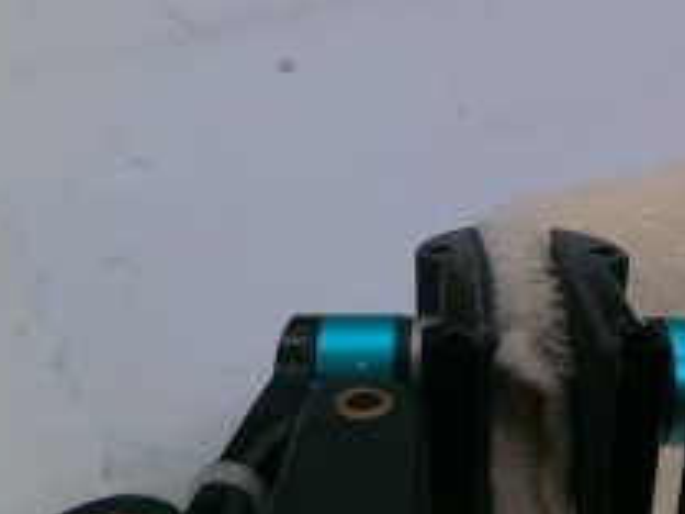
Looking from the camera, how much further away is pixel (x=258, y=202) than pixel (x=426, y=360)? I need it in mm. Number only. 119
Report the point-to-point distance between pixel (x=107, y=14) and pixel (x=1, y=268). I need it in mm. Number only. 107
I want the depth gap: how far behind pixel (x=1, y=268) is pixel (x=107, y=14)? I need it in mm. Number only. 66
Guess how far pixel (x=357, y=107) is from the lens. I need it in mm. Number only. 225
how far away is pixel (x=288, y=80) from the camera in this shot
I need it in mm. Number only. 233
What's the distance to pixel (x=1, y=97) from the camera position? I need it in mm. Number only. 225
